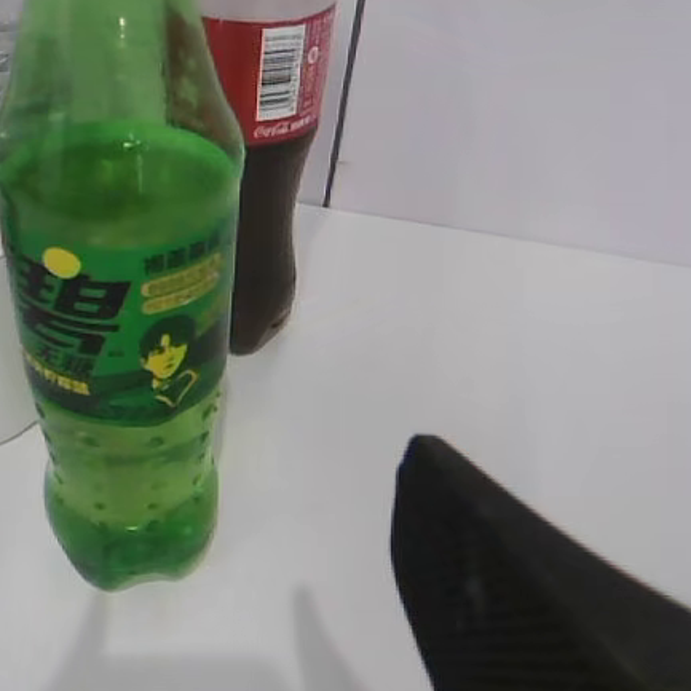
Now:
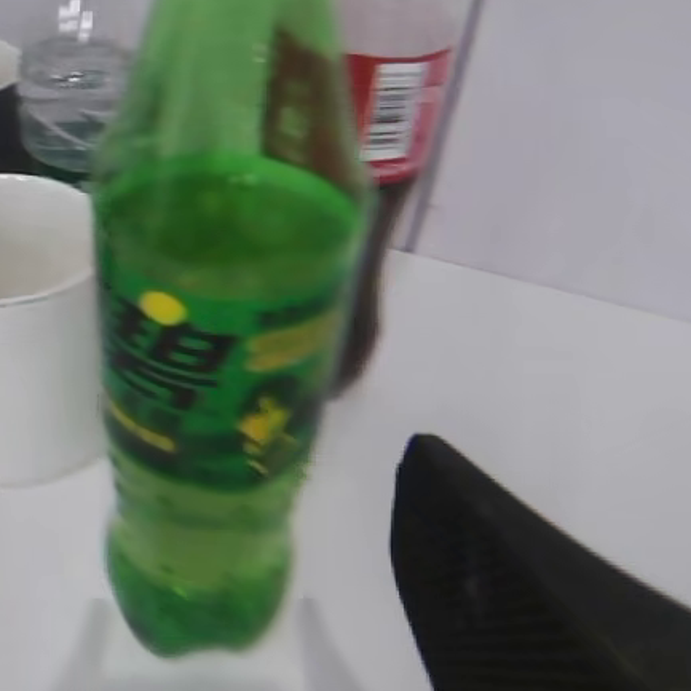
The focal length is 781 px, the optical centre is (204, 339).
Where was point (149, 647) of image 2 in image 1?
[94, 582]
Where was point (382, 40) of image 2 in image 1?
[269, 6]
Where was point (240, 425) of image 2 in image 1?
[144, 363]
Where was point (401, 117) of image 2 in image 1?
[289, 77]
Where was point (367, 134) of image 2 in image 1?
[260, 96]
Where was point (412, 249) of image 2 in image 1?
[327, 204]
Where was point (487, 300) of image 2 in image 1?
[397, 248]
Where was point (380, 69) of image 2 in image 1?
[266, 33]
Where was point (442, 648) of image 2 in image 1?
on the gripper
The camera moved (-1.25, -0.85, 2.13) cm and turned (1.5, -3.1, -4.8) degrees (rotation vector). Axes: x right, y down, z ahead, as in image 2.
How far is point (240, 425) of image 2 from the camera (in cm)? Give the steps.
Same point in image 1: (144, 363)
Lens distortion: small
With the camera's turn undone = (144, 363) rotated by (-1.5, 3.1, 4.8) degrees = (184, 380)
Shift in x = 184 - 240 = -56 px
Pixels from centre = 184 - 204 = -20 px
Depth = (focal length * move right - pixels from centre * move ahead) / shift = (781 * (-1.25) - (-20) * 2.13) / (-56) = (-976.25 - (-42.6)) / (-56) = -933.65 / (-56) = 16.7 cm
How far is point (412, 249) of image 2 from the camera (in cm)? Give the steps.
Same point in image 1: (327, 204)
Lens distortion: small
With the camera's turn undone = (327, 204) rotated by (-1.5, 3.1, 4.8) degrees = (380, 236)
Shift in x = 380 - 412 = -32 px
Pixels from centre = 380 - 204 = 176 px
Depth = (focal length * move right - pixels from centre * move ahead) / shift = (781 * (-1.25) - 176 * 2.13) / (-32) = (-976.25 - 374.88) / (-32) = -1351.13 / (-32) = 42.2 cm
